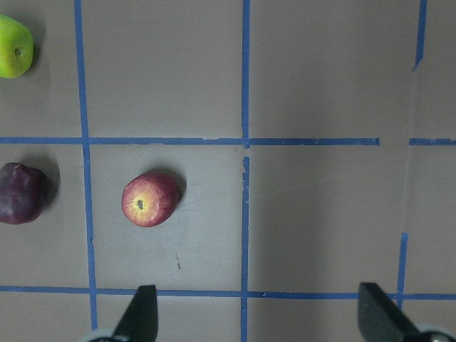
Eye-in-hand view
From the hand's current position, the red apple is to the left.
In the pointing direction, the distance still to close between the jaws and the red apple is 274 mm.
